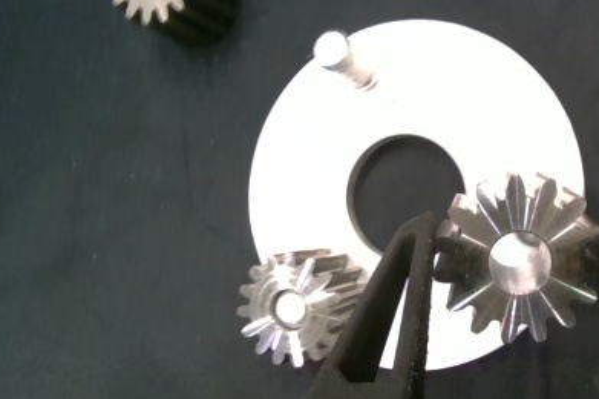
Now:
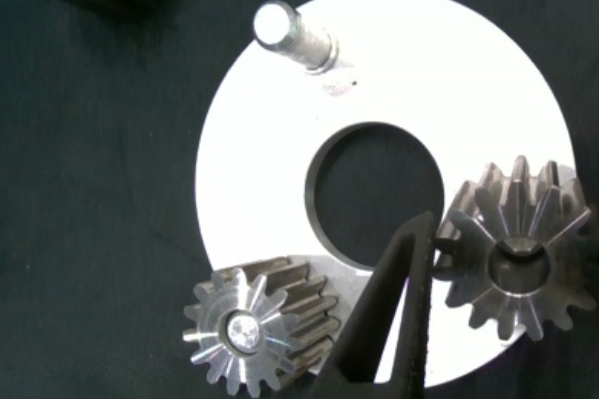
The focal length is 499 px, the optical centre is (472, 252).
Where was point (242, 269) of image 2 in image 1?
[293, 254]
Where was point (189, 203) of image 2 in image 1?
[242, 202]
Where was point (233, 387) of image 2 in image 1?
[278, 357]
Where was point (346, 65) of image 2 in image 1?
[388, 85]
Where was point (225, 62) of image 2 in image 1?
[282, 80]
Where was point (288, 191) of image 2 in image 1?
[330, 192]
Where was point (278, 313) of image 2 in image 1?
[322, 293]
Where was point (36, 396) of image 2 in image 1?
[92, 373]
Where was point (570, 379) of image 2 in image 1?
[574, 364]
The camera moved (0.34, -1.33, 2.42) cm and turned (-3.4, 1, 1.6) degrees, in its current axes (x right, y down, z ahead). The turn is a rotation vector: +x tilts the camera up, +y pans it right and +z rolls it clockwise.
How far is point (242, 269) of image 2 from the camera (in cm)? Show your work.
In image 1: (293, 254)
Lens distortion: small
With the camera's turn undone = (293, 254) rotated by (3.4, -1, -1.6) degrees = (283, 229)
Parallax in x = 283 - 242 = 41 px
Pixels from centre = 283 - 472 = -189 px
Depth = (focal length × move right - pixels from centre × move ahead) / parallax = (499 × 0.34 - (-189) × 2.42) / 41 = (169.66 - (-457.38)) / 41 = 627.04 / 41 = 15.3 cm
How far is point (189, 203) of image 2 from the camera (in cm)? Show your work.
In image 1: (242, 202)
Lens distortion: small
With the camera's turn undone = (242, 202) rotated by (3.4, -1, -1.6) degrees = (228, 178)
Parallax in x = 228 - 189 = 39 px
Pixels from centre = 228 - 472 = -244 px
Depth = (focal length × move right - pixels from centre × move ahead) / parallax = (499 × 0.34 - (-244) × 2.42) / 39 = (169.66 - (-590.48)) / 39 = 760.14 / 39 = 19.5 cm
